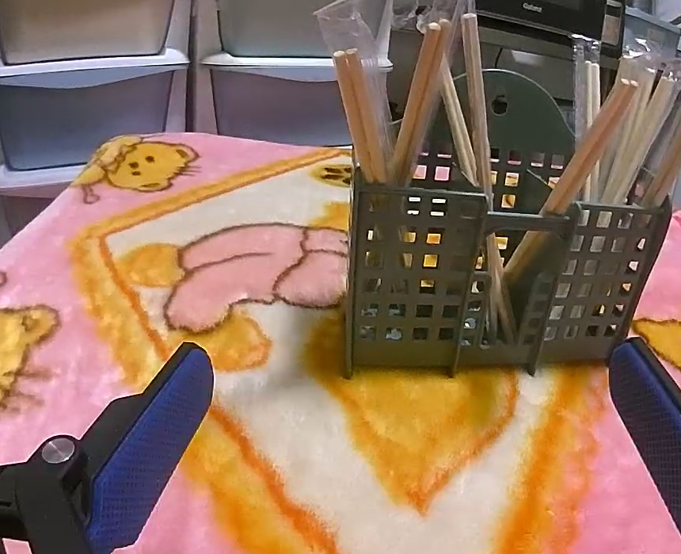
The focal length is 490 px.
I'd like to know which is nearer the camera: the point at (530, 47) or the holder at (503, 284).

the holder at (503, 284)

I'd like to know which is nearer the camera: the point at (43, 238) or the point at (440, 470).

the point at (440, 470)

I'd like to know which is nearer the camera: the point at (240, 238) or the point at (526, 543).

the point at (526, 543)

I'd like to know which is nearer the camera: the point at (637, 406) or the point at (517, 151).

the point at (637, 406)

